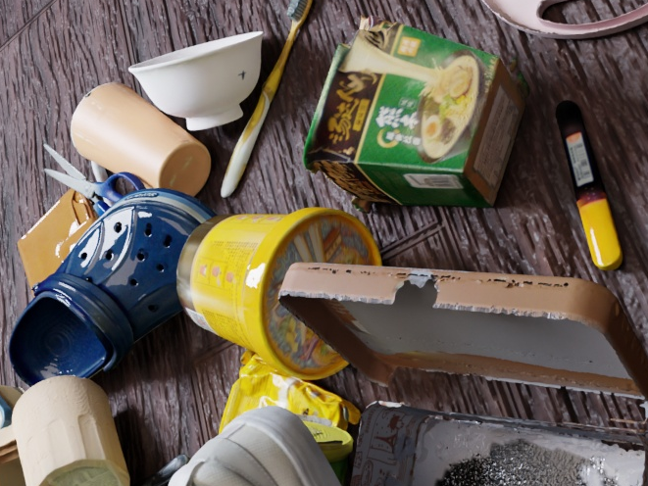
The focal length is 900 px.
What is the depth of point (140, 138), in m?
0.770
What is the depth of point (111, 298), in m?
0.709
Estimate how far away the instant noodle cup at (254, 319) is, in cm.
65.2
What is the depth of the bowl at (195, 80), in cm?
77.0
